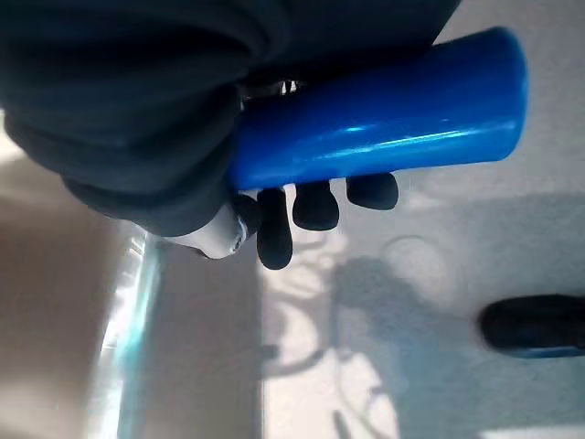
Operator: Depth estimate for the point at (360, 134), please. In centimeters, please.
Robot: 8.8 cm.
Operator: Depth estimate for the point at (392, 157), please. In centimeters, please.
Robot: 9.1 cm.
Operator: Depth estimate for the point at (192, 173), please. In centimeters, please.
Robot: 6.5 cm.
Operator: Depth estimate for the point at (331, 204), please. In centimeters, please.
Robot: 14.2 cm.
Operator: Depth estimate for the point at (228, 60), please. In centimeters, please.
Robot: 4.9 cm.
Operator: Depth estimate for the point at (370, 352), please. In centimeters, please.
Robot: 40.7 cm.
